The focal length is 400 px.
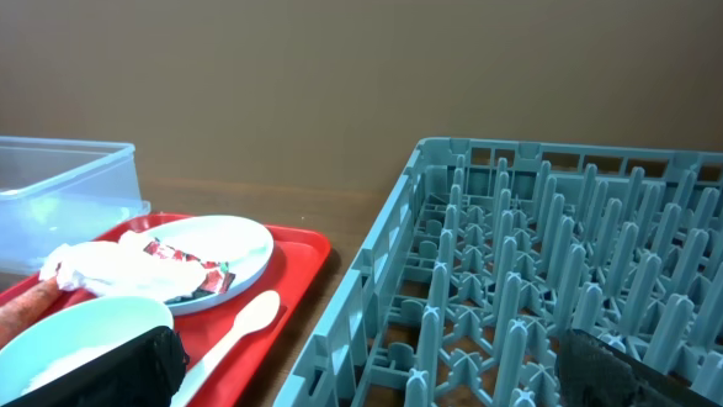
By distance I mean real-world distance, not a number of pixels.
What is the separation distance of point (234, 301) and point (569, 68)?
1.609ft

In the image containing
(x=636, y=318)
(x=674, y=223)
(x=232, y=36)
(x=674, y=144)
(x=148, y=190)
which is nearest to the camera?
(x=636, y=318)

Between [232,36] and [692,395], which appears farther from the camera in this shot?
[232,36]

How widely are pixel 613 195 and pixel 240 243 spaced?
48.9 cm

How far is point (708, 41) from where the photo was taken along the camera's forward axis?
45.6cm

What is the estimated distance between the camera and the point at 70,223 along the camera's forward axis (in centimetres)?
50.0

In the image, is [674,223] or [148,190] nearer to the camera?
[674,223]

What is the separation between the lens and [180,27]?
24.23 inches

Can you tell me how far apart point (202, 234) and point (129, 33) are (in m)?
0.37

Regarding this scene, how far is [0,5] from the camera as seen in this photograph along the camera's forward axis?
2.228ft

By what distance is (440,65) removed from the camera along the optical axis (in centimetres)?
54.3

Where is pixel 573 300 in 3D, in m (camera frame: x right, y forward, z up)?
(0.182, 0.339, -0.083)

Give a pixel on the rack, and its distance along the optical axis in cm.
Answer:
(569, 276), 33.2 cm

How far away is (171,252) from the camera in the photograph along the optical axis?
435 millimetres

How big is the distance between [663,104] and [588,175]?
12.7 cm

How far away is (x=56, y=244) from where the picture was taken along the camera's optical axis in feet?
1.61

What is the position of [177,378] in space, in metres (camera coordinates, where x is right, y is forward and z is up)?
(-0.044, 0.096, -0.042)

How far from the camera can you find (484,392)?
287 mm
